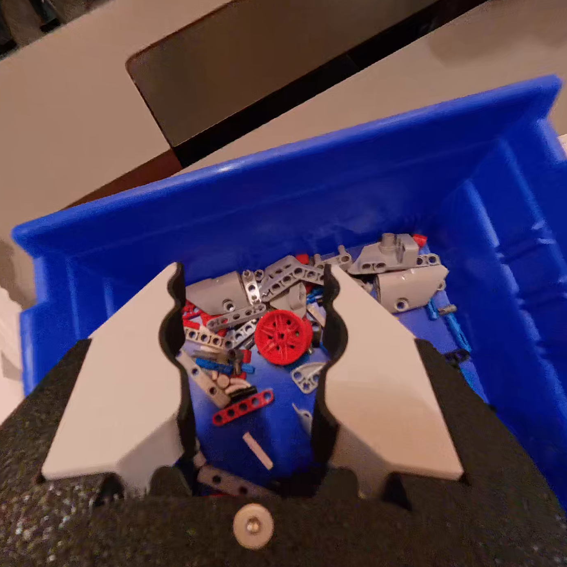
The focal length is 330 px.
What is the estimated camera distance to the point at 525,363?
0.165 meters

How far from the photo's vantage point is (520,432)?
17.6cm

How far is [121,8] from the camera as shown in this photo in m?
0.281

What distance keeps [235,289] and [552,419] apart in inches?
6.59

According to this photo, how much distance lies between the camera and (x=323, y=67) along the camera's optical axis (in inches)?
10.37

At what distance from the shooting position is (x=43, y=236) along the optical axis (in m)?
0.124

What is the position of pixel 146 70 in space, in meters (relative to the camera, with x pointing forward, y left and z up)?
(0.264, 0.112, 0.169)

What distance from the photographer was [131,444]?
0.061 m

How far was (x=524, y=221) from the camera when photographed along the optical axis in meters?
0.152

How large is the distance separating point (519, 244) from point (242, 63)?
0.759 feet

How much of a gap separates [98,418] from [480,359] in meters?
0.198

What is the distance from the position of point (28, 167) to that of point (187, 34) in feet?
0.543

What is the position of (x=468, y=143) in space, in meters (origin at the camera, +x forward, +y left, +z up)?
(0.150, -0.077, 0.058)

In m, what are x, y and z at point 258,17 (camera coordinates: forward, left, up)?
(0.274, 0.023, 0.210)

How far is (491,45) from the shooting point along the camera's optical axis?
263 mm

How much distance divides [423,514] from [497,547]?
0.011m

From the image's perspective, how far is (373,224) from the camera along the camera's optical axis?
198 mm

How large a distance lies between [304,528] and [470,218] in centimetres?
17.4
